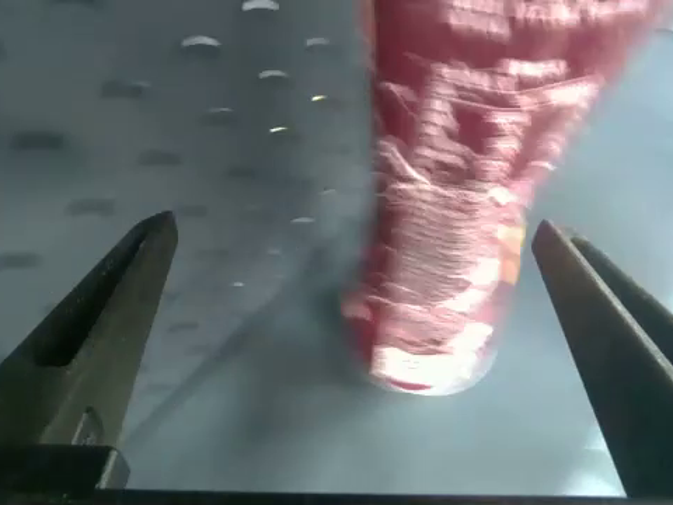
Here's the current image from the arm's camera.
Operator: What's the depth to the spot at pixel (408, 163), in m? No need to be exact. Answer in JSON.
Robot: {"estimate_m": 0.11}
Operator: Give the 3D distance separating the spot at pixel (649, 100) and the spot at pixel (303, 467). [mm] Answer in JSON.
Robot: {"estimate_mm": 339}
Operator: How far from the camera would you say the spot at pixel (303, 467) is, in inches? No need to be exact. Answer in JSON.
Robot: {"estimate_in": 8}
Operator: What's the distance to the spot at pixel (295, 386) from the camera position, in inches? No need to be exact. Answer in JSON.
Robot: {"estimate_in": 9}
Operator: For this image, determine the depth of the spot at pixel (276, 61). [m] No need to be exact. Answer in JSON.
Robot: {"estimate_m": 0.16}
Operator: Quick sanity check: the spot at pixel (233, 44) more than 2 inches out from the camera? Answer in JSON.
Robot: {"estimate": true}
